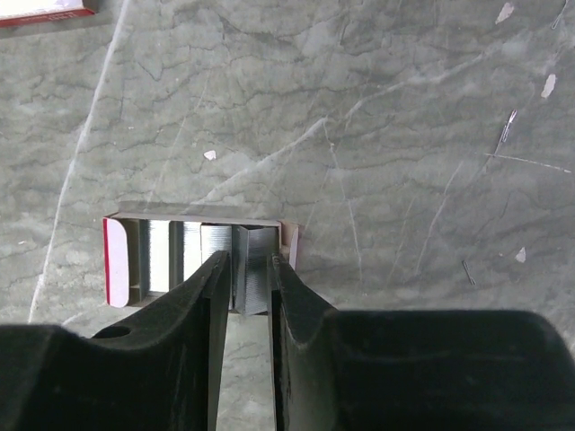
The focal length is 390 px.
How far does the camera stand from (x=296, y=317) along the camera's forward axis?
0.272 feet

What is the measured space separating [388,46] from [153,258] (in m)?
0.122

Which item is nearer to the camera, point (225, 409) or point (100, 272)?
point (100, 272)

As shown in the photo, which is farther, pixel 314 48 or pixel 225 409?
pixel 225 409

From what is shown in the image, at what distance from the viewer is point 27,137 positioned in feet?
0.485

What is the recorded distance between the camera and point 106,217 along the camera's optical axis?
15.5 cm

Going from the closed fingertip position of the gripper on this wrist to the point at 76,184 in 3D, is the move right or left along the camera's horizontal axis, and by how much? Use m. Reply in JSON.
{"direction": "left", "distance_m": 0.071}

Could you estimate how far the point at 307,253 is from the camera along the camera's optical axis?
0.537ft

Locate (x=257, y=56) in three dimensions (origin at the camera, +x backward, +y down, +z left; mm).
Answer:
(-143, -59, 11)

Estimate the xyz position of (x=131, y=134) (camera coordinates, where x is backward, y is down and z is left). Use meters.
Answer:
(-0.149, -0.032, 0.061)

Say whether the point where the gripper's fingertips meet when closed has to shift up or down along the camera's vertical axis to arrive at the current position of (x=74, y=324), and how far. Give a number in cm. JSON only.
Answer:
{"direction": "down", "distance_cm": 3.2}

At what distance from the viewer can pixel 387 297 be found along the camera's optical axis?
17.0 cm

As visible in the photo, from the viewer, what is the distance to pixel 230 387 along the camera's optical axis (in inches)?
7.12

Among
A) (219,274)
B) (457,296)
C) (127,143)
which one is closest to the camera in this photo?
(219,274)

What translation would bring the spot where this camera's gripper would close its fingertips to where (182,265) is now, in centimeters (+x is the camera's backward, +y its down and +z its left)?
(-1.0, 0.3, 2.8)

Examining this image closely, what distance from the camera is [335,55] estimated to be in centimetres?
14.3

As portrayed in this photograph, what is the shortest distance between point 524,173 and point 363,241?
67 mm

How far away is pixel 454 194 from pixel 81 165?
150 millimetres

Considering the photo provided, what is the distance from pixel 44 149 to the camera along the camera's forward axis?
149 mm

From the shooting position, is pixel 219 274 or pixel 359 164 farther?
pixel 359 164

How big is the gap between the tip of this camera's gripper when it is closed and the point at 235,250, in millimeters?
11

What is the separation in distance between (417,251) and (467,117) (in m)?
0.056

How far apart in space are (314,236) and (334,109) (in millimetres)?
51

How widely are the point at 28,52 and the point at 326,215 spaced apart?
13.1 centimetres

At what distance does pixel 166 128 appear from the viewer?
14.9 centimetres

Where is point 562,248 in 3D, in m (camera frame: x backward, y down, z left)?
(-0.166, 0.013, -0.113)

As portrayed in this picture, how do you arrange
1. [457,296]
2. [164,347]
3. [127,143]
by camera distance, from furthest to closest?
[457,296] → [127,143] → [164,347]
